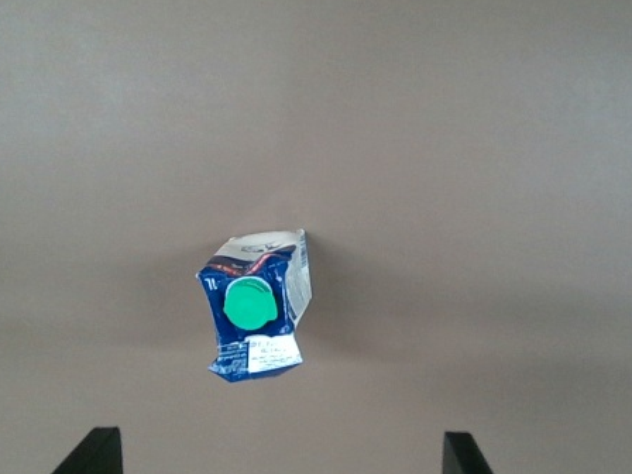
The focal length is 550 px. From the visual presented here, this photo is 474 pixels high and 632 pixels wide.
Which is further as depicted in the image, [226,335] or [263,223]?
[263,223]

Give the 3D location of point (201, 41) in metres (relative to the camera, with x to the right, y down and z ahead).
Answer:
(-0.109, -0.186, 0.523)

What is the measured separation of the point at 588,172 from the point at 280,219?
307 millimetres

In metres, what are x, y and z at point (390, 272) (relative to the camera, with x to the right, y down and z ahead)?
(0.074, 0.036, 0.547)

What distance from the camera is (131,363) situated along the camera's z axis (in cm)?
56.3

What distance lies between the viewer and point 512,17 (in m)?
0.515

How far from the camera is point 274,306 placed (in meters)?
0.344

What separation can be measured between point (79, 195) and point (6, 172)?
0.248ft

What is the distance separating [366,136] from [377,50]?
0.267ft

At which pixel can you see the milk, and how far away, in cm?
(251,306), 34.6 cm

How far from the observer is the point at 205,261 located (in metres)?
0.548

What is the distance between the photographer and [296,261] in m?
0.432

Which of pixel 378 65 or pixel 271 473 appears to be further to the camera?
pixel 271 473

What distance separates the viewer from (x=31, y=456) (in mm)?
578

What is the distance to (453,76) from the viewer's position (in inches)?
20.57

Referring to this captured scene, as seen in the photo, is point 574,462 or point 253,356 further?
point 574,462

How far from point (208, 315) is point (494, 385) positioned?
0.304 meters

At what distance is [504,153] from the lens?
530 millimetres
